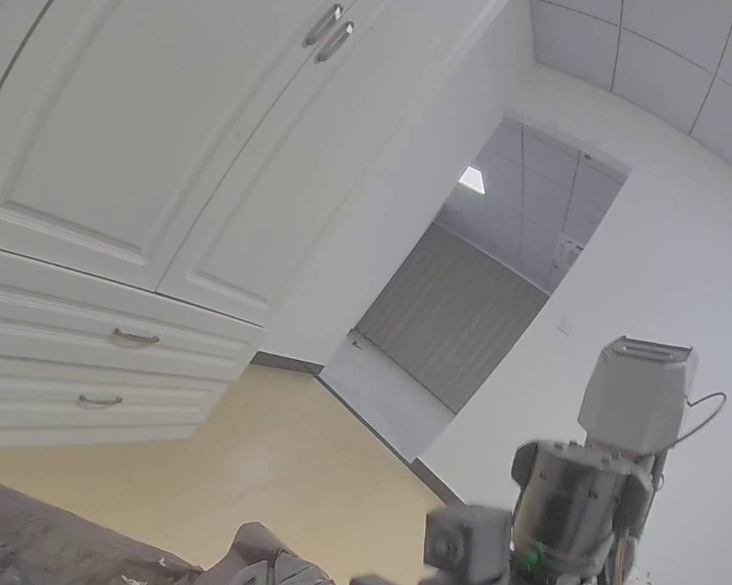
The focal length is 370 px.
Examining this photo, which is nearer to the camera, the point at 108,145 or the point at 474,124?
the point at 108,145

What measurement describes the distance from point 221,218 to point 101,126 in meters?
0.299

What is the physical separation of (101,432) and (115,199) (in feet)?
1.898

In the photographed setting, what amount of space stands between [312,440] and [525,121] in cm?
254.5

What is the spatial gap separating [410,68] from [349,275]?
1.554 m

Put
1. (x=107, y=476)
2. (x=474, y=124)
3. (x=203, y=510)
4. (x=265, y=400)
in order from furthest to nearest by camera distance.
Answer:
(x=474, y=124), (x=265, y=400), (x=203, y=510), (x=107, y=476)

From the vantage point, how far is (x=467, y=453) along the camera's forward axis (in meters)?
2.116

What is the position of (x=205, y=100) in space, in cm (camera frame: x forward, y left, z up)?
(55.7, 24.1, 32.7)

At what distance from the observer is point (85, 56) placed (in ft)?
1.238

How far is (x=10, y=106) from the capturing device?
0.325 metres

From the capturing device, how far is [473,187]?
5.131m

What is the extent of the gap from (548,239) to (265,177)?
4.843m

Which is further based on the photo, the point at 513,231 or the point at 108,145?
the point at 513,231

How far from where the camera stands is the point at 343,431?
6.634ft

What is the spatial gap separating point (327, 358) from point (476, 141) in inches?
73.73

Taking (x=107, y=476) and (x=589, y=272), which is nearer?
(x=107, y=476)

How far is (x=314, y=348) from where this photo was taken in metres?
2.520

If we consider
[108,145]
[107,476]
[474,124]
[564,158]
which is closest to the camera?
[108,145]

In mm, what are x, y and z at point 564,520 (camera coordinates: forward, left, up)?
(171, -114, -113)

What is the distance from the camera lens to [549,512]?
17.6 centimetres

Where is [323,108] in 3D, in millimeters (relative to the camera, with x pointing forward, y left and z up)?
(767, 73, 386)

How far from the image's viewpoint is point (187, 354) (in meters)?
0.803

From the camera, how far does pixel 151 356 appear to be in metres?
0.715
